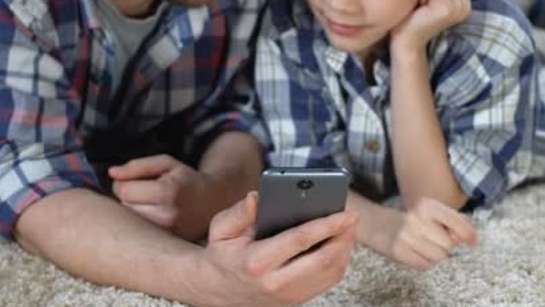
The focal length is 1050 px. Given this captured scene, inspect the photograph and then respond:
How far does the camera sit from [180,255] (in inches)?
40.4

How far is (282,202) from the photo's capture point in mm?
928

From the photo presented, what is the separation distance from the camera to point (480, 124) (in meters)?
1.20

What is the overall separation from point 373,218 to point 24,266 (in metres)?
0.38

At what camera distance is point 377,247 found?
1.16 metres

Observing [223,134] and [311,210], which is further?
[223,134]

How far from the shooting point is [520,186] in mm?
1321

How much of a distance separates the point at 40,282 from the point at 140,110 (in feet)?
1.01

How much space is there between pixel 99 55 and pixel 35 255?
0.25m

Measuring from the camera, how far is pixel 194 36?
127cm

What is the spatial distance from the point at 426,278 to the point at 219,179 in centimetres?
27

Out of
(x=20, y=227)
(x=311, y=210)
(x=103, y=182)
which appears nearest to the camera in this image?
(x=311, y=210)

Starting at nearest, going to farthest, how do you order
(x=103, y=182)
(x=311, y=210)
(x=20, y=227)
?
(x=311, y=210) < (x=20, y=227) < (x=103, y=182)

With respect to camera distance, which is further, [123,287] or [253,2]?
[253,2]

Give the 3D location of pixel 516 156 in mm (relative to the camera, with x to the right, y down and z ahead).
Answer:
(289, 4, 1240)

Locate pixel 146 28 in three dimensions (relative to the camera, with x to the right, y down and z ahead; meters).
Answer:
(-0.15, -0.15, 1.26)

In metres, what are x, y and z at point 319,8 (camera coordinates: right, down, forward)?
(0.05, -0.16, 1.18)

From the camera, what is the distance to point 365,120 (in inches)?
48.9

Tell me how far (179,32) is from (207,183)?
20 cm

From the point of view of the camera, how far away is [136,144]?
1.38m

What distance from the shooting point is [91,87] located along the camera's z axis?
1253 mm

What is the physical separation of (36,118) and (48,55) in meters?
0.07
